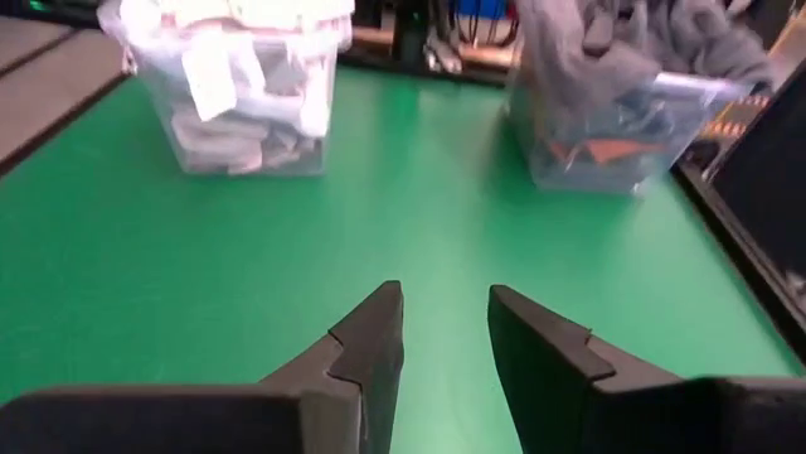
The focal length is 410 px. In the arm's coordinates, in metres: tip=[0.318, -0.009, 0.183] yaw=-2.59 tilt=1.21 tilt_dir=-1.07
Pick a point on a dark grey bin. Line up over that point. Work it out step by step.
Dark grey bin: at (625, 107)
Going straight down, the gripper lands: below the image
Offset right in the image ≈ 0.211 m
Offset up in the image ≈ 0.305 m
Image right, in the arm's axes = (cos(yaw), sin(yaw)) = (cos(-2.59), sin(-2.59)) = (-0.852, -0.524)
Image up, in the arm's axes = (-sin(yaw), cos(yaw)) = (0.524, -0.852)
Move = offset right × image right + offset up × image up = 0.211 × (-0.852, -0.524) + 0.305 × (0.524, -0.852) = (-0.020, -0.370) m
Target = tip + move = (0.318, -0.009) + (-0.020, -0.370) = (0.298, -0.379) m
Length of the move = √((-0.020)² + (-0.370)²) = 0.371 m
Lined up before the move (within 0.02 m)? 0.371 ≥ 0.02, so no
